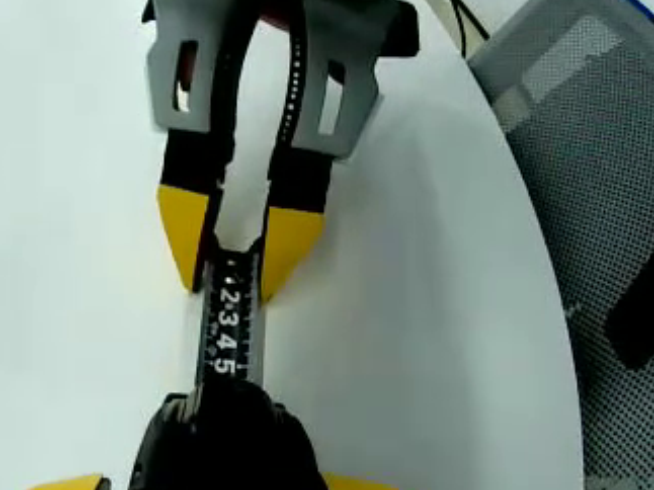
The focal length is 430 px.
depth of the spot at column 171, row 45
13.9 cm
Seen from the camera, which is farther off, the spot at column 452, row 298 or the spot at column 525, row 9?
the spot at column 525, row 9
So how far away from us is the spot at column 416, row 324 in this picture?
20.8 cm
So how far away from us is the spot at column 507, row 418 in this picture?
19.3 cm
